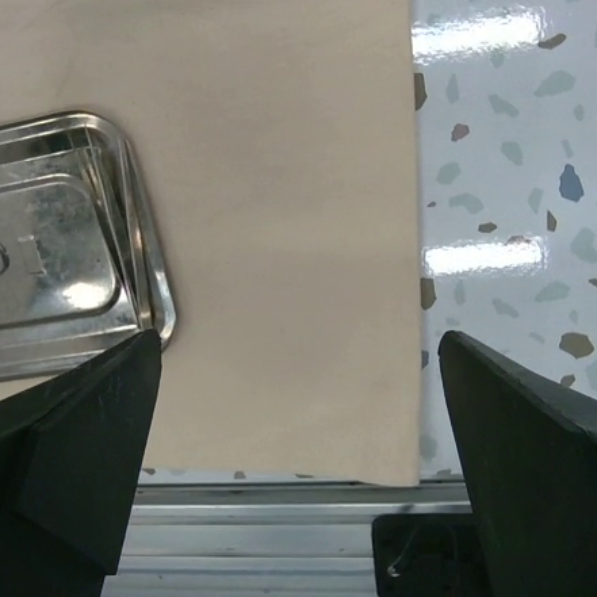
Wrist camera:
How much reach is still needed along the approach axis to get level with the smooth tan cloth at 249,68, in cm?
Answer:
~20.5 centimeters.
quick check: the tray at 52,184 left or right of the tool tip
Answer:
Left.
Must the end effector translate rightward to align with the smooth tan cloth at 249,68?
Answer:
No.
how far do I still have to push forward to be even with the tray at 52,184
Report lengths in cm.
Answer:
~17.9 centimeters.
